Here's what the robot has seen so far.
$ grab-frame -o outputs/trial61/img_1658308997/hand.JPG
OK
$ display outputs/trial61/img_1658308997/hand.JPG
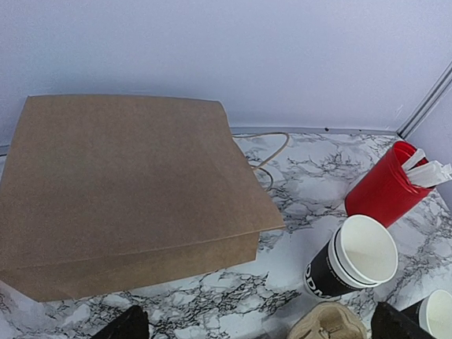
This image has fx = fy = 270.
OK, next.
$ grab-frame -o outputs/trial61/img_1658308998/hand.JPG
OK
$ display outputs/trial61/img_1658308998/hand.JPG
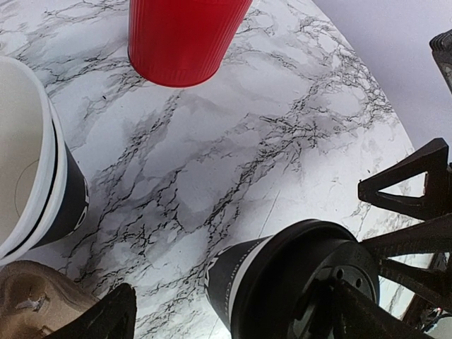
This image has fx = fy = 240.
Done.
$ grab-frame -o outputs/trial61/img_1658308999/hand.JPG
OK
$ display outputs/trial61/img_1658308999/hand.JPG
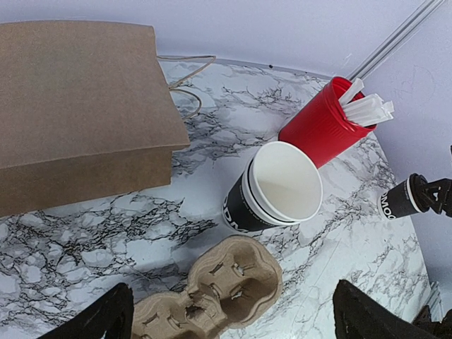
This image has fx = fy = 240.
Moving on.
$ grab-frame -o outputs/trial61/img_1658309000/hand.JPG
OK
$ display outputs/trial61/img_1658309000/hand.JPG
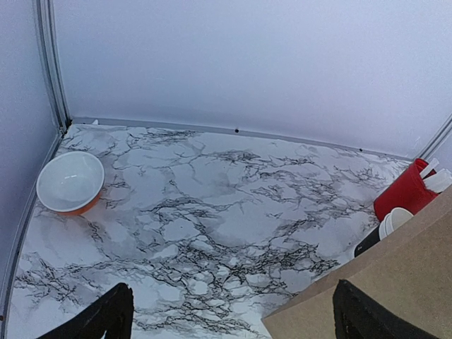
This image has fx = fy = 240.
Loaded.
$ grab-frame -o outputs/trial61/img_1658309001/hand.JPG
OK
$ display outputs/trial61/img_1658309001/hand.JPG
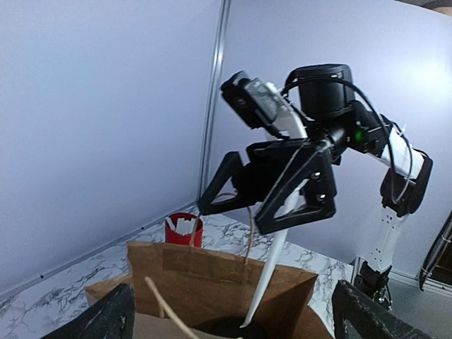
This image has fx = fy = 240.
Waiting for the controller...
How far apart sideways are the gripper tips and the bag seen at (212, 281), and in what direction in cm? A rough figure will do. left 3
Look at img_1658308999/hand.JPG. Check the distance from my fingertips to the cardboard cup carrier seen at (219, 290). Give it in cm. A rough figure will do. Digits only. 21
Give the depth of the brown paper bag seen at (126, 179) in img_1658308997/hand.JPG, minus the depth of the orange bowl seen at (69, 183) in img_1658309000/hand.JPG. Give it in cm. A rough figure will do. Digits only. -8
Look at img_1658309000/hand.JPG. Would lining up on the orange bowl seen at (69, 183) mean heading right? no
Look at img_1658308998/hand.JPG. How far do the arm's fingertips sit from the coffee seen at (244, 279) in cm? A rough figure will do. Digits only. 1
